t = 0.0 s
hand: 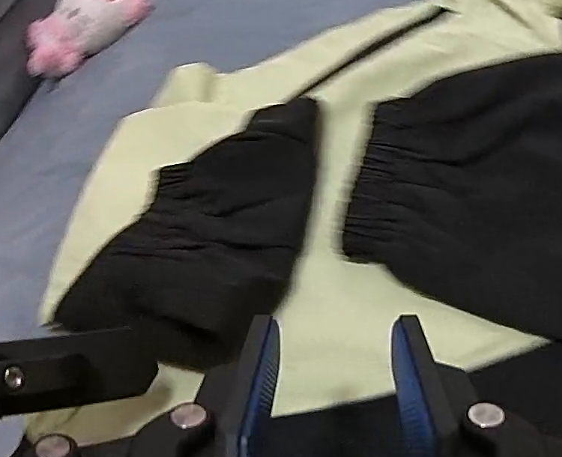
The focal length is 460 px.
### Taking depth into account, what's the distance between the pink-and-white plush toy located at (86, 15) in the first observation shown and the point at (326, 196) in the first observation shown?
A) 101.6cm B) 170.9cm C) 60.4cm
C)

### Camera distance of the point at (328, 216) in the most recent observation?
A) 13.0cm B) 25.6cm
B)

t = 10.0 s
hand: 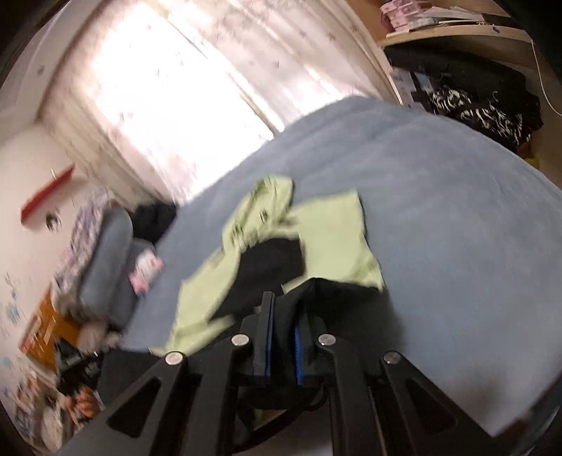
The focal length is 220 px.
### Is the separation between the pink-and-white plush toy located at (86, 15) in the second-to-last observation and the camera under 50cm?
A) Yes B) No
B)

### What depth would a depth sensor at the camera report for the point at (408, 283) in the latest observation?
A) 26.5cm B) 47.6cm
A)

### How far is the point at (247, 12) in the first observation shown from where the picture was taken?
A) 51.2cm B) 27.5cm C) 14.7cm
A)

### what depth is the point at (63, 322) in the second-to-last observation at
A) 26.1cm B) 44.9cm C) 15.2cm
A)

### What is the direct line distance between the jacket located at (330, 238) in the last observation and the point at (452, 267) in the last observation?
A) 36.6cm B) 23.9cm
B)

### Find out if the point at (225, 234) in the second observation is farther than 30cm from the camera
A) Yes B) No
A)

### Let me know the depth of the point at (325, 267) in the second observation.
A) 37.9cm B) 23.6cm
A)

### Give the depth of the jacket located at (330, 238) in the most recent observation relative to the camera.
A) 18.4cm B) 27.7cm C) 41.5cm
C)

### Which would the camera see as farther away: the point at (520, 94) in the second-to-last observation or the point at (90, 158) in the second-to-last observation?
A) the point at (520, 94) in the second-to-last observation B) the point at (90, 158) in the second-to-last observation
B)

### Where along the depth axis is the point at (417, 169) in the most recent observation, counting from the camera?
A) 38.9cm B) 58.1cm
A)

